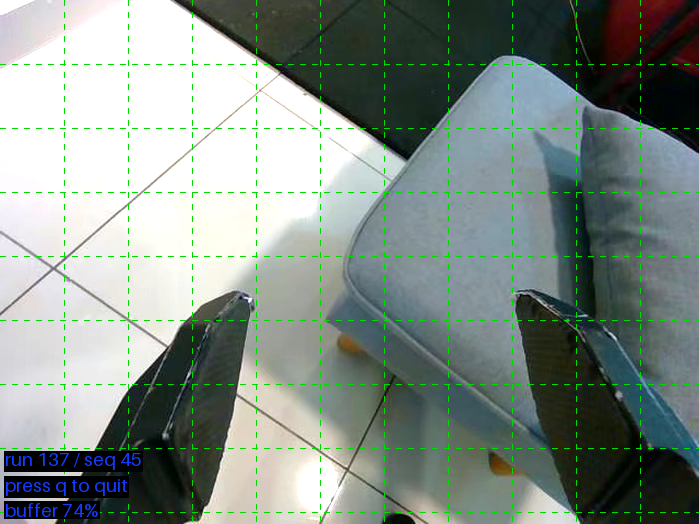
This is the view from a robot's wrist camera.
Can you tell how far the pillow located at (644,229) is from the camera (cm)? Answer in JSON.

{"estimate_cm": 46.7}

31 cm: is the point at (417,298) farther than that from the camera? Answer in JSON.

{"estimate": true}

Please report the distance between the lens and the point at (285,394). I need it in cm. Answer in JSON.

{"estimate_cm": 75.8}

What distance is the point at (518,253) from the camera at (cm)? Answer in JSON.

{"estimate_cm": 52.8}

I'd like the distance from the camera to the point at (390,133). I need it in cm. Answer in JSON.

{"estimate_cm": 108.2}

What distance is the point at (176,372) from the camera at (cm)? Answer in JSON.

{"estimate_cm": 7.6}

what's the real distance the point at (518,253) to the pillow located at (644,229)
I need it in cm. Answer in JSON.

{"estimate_cm": 12.9}

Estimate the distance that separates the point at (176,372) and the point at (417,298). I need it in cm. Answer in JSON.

{"estimate_cm": 42.0}

